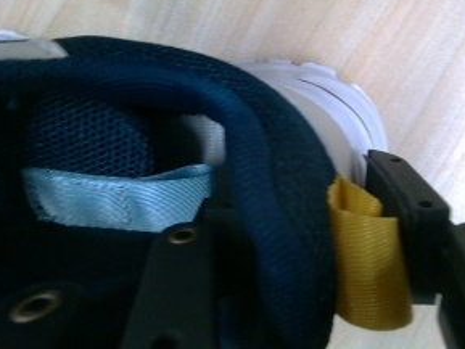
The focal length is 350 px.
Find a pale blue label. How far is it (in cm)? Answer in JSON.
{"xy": [116, 197], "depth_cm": 9.3}
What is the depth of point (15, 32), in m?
0.14
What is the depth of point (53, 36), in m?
0.14
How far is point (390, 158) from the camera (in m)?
0.10
